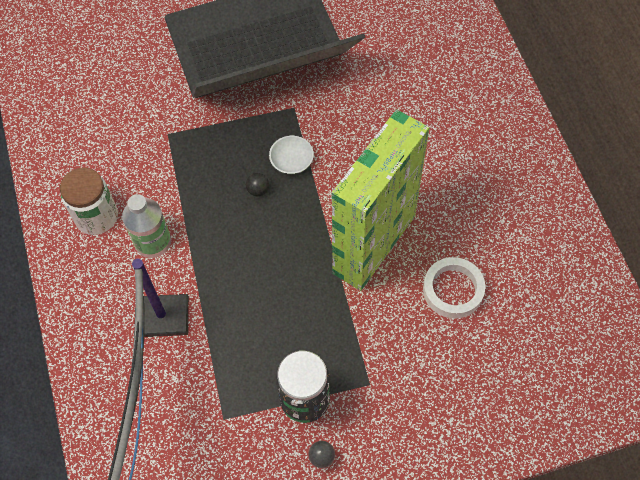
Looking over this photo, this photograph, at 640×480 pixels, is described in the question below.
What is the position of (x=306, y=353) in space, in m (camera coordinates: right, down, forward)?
(-0.021, 0.174, 1.397)

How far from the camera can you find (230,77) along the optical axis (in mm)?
1583

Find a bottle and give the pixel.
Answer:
(146,226)

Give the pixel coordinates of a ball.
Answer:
[321,454]

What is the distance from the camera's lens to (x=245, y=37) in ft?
5.976

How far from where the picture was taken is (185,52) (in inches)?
71.16

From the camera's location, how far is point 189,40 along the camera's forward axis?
1.820 meters

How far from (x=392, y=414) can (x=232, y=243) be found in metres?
0.417

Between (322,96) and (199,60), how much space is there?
0.255 metres

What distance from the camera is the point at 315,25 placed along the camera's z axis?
1.831m

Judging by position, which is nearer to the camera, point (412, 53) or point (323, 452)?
point (323, 452)

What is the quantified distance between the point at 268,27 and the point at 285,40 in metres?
0.048

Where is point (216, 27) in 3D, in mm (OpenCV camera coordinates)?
(-208, -427, 1834)

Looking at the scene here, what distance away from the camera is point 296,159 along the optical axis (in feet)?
5.587

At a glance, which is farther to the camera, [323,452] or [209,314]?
[209,314]

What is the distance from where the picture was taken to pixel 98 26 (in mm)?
1855

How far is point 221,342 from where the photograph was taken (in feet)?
5.085

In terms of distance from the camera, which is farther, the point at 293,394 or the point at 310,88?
the point at 310,88

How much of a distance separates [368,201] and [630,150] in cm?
140.9
